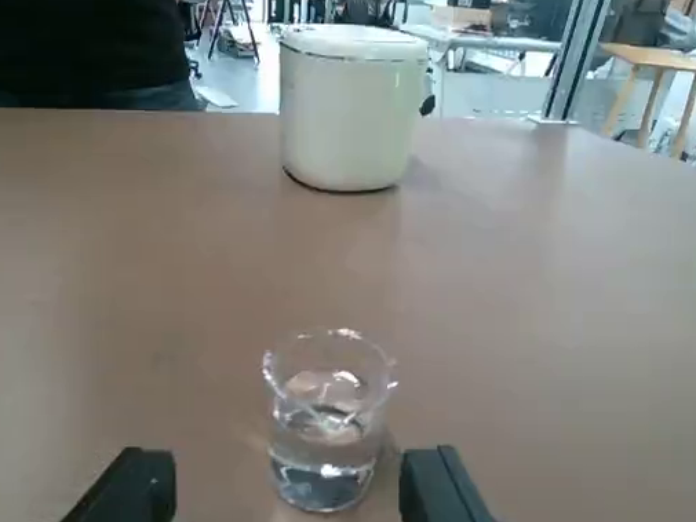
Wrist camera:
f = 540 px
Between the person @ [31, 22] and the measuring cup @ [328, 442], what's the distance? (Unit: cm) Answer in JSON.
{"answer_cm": 70.0}
